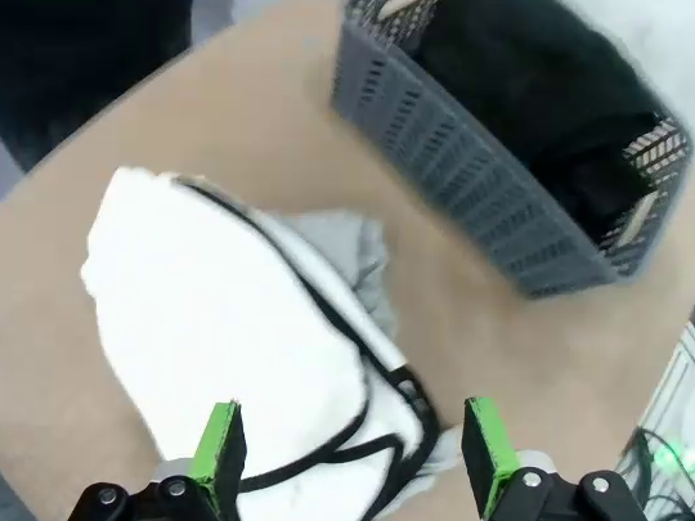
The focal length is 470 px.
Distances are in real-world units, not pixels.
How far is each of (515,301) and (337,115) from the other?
0.240 m

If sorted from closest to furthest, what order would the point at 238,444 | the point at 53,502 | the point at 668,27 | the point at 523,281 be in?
the point at 238,444 → the point at 53,502 → the point at 523,281 → the point at 668,27

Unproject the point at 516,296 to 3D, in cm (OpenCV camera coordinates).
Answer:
(15.6, 3.3, 40.8)

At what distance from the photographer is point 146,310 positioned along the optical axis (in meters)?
0.307

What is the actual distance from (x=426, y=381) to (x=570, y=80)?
10.44 inches

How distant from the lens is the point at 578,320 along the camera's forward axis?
41.5 cm

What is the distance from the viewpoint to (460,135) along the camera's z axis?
317 mm

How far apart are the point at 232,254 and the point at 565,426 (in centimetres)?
33.4

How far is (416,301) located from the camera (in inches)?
15.29

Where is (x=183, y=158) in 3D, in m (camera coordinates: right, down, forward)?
(-0.144, -0.089, 0.384)

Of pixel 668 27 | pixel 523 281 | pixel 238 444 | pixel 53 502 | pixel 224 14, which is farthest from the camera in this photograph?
pixel 224 14

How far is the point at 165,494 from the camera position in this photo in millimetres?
90

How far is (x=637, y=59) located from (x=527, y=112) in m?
1.471

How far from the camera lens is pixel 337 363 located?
11.80 inches

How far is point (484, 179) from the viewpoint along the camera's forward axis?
33.1 centimetres

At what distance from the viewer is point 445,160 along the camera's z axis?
0.352 meters

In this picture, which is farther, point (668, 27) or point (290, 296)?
point (668, 27)

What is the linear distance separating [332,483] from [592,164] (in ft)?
1.050

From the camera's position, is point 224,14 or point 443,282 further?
point 224,14

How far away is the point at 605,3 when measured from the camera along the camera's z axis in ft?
4.144

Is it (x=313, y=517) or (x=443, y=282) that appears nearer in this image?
(x=313, y=517)

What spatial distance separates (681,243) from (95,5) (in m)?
0.730

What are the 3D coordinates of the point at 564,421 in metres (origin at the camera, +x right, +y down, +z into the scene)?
(0.204, 0.150, 0.385)
